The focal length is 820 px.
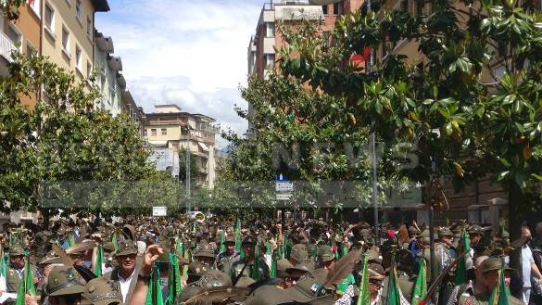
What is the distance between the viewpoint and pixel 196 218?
35.2 m

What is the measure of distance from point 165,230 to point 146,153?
53.6 ft

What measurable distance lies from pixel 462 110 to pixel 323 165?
16.3 m

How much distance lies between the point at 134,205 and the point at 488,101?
89.8 ft

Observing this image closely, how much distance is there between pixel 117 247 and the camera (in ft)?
26.8

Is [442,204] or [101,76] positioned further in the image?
[101,76]

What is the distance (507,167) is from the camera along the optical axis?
873cm

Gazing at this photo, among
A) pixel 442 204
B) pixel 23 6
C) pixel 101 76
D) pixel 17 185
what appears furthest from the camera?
pixel 101 76

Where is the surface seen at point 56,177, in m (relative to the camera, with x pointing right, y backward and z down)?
(-6.74, -25.37, 0.78)

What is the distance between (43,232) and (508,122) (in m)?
11.2

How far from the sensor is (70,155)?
2545 cm

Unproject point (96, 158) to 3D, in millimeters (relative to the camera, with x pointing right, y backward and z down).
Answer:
(-5965, -27797, 189)

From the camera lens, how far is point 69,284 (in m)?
5.28

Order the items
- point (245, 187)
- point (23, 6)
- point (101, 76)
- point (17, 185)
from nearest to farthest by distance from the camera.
point (17, 185) < point (23, 6) < point (245, 187) < point (101, 76)

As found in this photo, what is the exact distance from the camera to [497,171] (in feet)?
30.0

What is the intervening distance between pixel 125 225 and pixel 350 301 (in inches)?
176

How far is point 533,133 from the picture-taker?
819 cm

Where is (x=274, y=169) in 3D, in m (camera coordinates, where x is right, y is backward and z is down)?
(0.13, -29.14, 0.59)

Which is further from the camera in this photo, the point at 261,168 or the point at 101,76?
the point at 101,76

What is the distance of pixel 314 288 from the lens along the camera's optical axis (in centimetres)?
491

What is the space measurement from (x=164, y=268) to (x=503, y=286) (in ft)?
10.7

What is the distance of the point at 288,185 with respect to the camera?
25620 millimetres

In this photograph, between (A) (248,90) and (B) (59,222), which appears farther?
(A) (248,90)
